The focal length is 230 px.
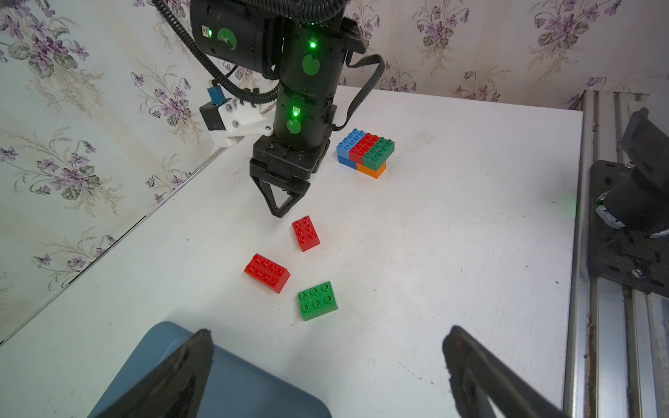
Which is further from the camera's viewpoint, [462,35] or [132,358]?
[462,35]

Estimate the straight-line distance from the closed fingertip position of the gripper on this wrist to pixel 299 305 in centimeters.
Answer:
25.8

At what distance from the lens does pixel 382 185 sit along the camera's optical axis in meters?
0.441

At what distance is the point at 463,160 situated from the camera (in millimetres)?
438

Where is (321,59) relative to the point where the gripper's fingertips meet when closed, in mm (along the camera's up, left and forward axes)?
(162, 8, 95)

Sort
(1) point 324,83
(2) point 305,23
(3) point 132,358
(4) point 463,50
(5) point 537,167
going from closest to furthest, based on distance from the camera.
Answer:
(2) point 305,23, (1) point 324,83, (3) point 132,358, (5) point 537,167, (4) point 463,50

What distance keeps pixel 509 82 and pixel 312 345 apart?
0.669 m

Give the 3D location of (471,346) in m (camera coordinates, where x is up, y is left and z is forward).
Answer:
(-0.045, -0.048, 0.081)

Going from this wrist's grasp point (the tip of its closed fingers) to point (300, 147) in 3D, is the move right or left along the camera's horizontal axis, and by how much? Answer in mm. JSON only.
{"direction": "left", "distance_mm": 32}

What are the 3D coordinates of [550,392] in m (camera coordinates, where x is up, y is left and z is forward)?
(-0.174, -0.219, 0.234)

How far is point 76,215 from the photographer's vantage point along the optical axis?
0.459 meters

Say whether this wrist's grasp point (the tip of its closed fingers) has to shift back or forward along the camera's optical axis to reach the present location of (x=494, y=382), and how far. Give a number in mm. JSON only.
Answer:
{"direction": "back", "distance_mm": 27}

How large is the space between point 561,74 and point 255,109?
2.079 ft

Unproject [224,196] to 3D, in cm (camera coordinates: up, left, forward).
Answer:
(1.8, 23.1, 51.0)

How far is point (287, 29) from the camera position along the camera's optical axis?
0.185 m

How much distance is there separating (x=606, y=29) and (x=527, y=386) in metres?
0.666

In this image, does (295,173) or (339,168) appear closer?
(295,173)

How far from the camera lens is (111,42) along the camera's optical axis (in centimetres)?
44.1

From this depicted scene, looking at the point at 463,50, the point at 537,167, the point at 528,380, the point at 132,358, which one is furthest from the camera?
the point at 463,50

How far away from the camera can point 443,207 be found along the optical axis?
1.267 ft

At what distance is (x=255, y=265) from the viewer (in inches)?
14.41

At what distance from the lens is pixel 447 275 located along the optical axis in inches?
12.59

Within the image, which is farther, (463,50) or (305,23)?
(463,50)

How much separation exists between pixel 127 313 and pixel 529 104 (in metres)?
0.906

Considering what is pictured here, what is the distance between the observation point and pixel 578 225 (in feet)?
1.071

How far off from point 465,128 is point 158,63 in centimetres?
66.8

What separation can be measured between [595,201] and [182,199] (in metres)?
0.742
